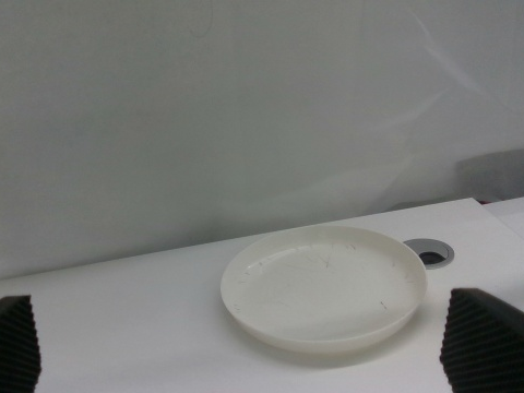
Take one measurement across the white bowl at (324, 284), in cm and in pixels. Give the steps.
Physical size ≈ 17.7 cm
Edge pixels: (221, 289), (426, 289)
Size in pixels = 426 - 221 = 205 px
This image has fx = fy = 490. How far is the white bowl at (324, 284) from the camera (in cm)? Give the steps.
Depth = focal length × physical size / size in pixels = 490 × 17.7 / 205 = 42.3 cm
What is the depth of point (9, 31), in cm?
48.6
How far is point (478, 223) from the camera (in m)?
0.533
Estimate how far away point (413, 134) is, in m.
0.596
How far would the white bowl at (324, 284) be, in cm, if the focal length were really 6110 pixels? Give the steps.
Depth = focal length × physical size / size in pixels = 6110 × 17.7 / 205 = 527.5 cm
